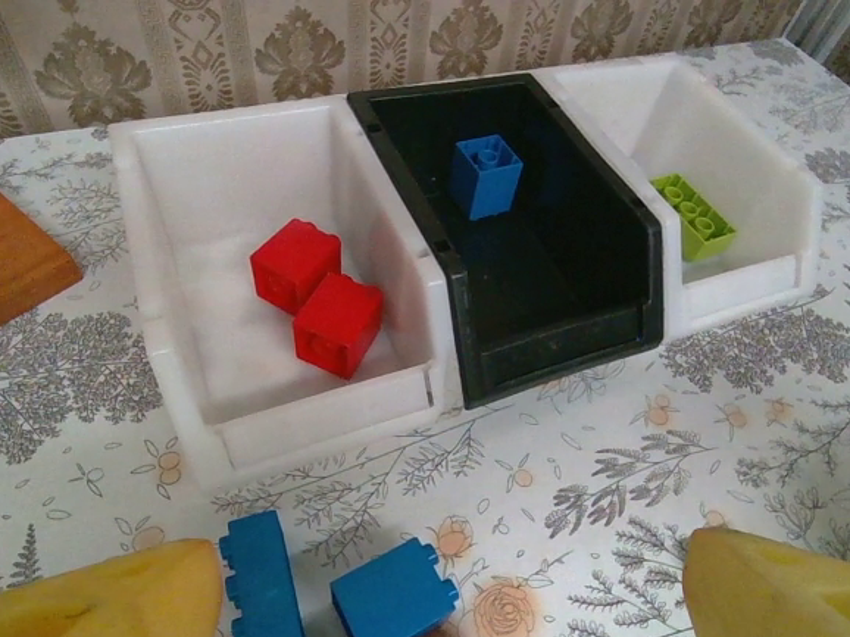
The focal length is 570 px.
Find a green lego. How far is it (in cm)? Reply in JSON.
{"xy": [708, 234], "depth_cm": 37.5}
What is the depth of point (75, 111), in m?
0.394
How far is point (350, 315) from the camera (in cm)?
28.6
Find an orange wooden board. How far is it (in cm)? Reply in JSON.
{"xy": [15, 265], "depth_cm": 29.7}
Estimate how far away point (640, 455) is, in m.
0.302
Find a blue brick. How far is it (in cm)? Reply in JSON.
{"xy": [261, 587], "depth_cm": 21.3}
